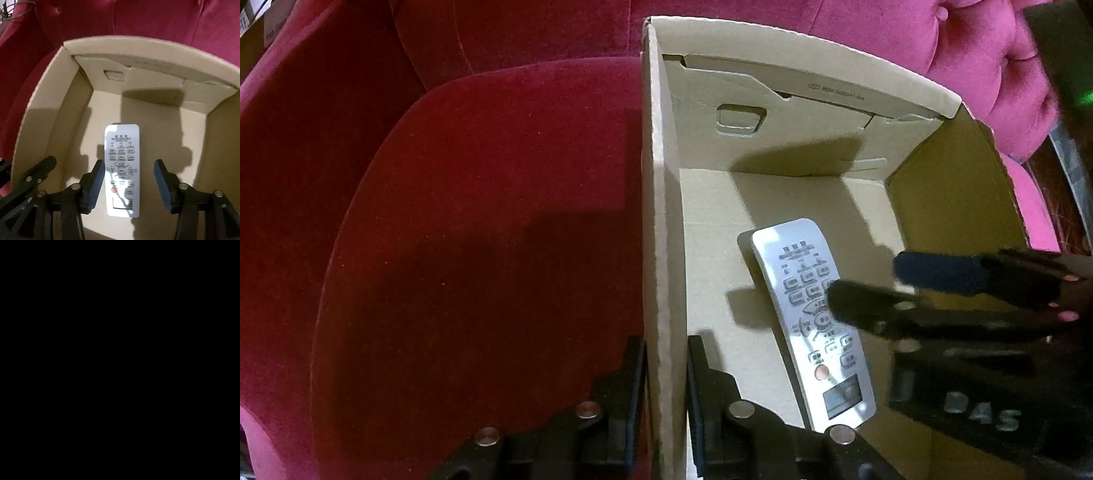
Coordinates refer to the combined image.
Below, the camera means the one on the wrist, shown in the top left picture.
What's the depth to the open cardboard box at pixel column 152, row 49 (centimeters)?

Approx. 10 cm

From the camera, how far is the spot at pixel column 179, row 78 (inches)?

Approx. 5 in

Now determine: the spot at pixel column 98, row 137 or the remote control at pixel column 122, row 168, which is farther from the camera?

The spot at pixel column 98, row 137

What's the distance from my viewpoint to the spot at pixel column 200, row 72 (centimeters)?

Approx. 10 cm

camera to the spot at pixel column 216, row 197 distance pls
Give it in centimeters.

Approx. 5 cm

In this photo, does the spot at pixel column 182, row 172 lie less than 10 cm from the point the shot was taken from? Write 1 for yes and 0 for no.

0

